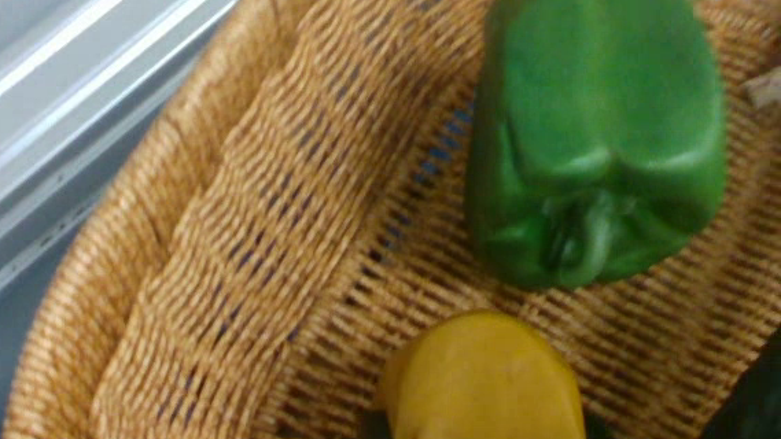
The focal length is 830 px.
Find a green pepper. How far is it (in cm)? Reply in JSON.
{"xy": [596, 121], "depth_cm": 22.0}
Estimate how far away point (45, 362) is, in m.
0.185
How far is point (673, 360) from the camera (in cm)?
26.0
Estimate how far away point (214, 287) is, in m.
0.244
